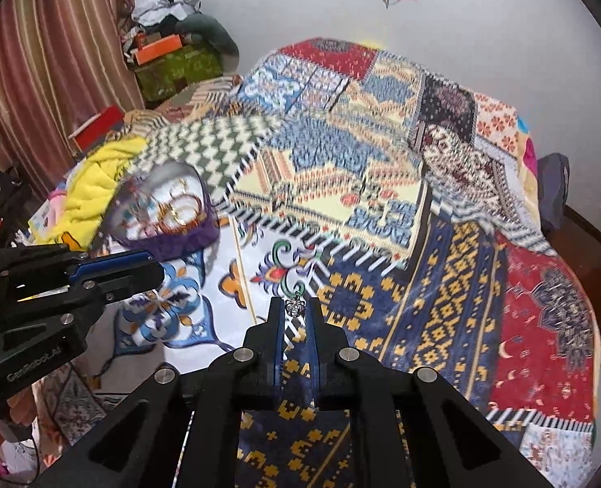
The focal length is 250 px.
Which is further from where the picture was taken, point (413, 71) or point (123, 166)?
point (413, 71)

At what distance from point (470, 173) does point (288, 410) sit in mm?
467

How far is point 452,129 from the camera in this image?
412 millimetres

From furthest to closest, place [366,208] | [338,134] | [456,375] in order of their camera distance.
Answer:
[338,134] > [366,208] > [456,375]

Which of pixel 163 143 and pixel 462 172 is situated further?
pixel 462 172

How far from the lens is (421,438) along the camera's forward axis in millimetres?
47

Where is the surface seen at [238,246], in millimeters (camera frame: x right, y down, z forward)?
(-51, 2, 204)

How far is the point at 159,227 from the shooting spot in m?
0.187

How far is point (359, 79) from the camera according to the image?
0.493 metres

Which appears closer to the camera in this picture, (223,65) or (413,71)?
(413,71)

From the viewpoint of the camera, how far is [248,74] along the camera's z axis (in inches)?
19.78

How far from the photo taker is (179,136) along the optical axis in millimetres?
315

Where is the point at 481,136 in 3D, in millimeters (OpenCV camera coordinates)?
(400, -234, 413)

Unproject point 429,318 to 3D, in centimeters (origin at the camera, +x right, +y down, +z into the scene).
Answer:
(9.2, 5.3, 15.8)

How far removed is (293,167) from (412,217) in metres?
0.112

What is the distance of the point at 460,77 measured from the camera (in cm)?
85.9

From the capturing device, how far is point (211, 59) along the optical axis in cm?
124.4

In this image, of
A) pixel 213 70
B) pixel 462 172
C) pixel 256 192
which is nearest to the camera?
pixel 256 192

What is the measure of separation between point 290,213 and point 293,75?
46.3cm

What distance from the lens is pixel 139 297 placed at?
6.67 inches

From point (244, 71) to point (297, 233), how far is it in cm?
169.4

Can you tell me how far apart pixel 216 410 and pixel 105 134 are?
1.289 meters

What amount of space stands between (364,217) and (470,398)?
15.6 cm
